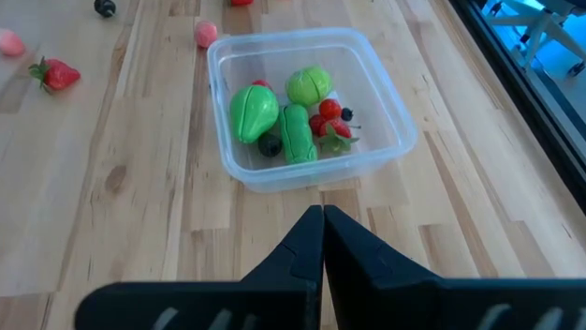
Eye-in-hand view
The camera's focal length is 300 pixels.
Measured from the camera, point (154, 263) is 10.2 inches away.
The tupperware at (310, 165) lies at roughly 10.0 inches from the camera.
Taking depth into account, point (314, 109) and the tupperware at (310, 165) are 4.6 inches apart.
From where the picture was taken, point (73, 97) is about 13.5 inches away.
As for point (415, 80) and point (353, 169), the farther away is point (415, 80).
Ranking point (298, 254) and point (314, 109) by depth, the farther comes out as point (314, 109).
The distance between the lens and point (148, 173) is 11.9 inches.
